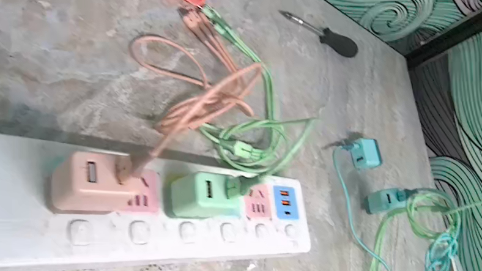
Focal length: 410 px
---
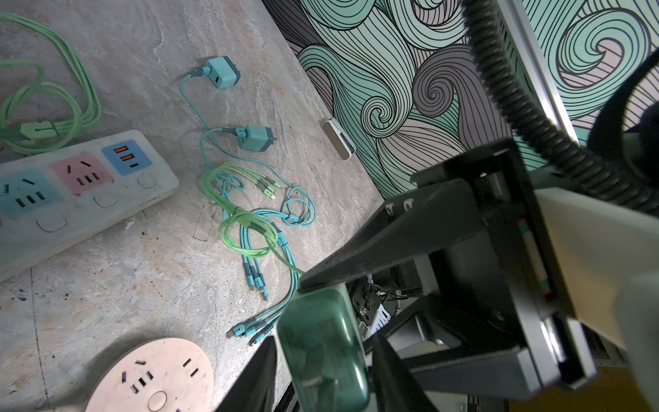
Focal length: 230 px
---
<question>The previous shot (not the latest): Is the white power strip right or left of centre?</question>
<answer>Left.</answer>
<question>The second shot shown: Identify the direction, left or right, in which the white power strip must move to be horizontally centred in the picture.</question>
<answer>Right.</answer>
